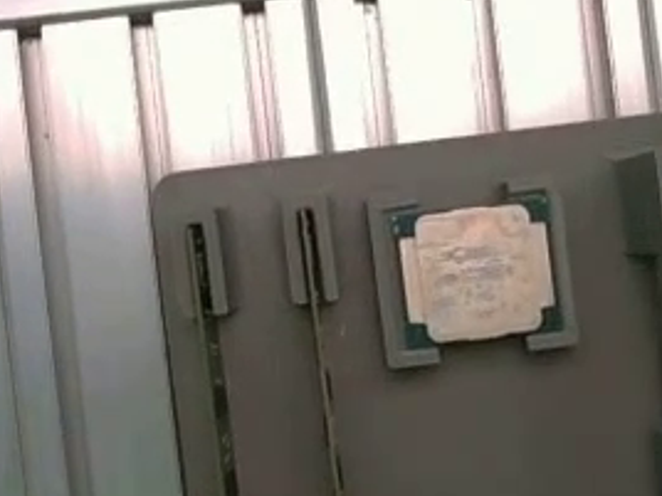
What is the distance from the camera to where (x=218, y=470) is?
1.055 ft

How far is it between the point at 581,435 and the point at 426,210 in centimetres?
9.5

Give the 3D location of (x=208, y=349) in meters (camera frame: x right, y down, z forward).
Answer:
(-0.039, 0.033, 0.314)

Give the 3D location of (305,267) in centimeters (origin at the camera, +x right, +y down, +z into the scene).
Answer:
(-0.8, 0.6, 31.3)

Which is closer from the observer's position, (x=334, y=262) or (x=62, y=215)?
(x=334, y=262)

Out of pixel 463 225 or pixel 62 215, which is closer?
pixel 463 225

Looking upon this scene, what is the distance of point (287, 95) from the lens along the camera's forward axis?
0.34 m

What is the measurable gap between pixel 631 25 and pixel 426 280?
4.71 inches

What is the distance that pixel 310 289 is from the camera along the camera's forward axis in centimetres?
31.0

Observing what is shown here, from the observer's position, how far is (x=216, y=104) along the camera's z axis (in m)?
0.34

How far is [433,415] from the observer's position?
33.4cm

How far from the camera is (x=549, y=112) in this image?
1.127 feet

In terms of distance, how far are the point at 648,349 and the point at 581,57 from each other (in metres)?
0.10

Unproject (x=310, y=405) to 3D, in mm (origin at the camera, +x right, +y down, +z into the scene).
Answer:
(-7, 54, 334)

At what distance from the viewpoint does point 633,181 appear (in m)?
0.32

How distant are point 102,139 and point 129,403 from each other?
0.09m

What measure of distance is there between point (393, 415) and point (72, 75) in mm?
164

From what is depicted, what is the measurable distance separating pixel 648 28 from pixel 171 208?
0.594 feet

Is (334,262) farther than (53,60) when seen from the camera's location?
No

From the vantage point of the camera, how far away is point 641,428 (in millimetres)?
336

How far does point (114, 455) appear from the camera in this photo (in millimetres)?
340
